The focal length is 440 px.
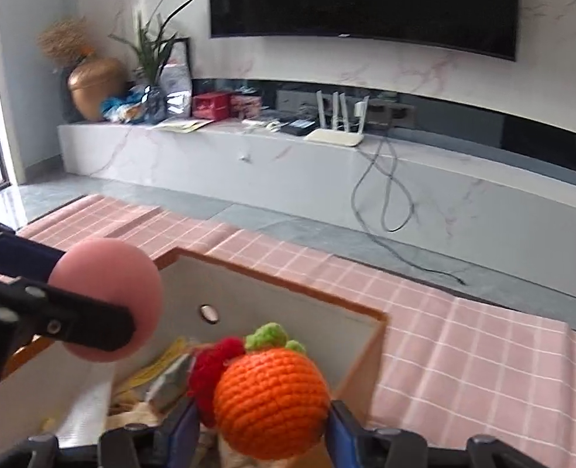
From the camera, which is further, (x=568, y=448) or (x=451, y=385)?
(x=451, y=385)

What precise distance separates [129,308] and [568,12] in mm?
1621

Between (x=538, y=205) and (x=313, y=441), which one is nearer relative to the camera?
(x=313, y=441)

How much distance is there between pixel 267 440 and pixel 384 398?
301 millimetres

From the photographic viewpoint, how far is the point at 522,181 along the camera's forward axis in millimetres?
1321

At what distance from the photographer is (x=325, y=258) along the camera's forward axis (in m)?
0.629

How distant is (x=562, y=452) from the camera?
31.5 cm

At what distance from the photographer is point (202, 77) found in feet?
6.609

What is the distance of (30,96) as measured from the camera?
2229mm

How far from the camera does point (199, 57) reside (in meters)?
1.968

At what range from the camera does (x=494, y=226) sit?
133.6cm

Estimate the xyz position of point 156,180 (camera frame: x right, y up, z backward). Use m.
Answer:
(-0.626, 0.272, -2.048)

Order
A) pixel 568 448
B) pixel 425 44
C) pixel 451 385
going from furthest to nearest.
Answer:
pixel 425 44 > pixel 451 385 > pixel 568 448

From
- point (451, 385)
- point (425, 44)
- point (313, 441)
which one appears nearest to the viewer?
point (313, 441)

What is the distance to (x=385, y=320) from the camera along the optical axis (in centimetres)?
31.5

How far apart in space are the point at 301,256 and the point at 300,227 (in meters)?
1.032

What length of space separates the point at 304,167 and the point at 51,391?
4.574 ft

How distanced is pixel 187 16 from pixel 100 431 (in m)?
2.067

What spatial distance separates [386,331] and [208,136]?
1600 mm

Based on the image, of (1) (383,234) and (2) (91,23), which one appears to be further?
(2) (91,23)

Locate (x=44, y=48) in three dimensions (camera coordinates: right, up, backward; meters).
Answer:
(-1.309, 1.088, -2.017)

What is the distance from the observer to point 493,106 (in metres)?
1.422

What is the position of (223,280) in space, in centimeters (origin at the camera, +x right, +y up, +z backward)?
(-5.9, -4.2, -39.8)
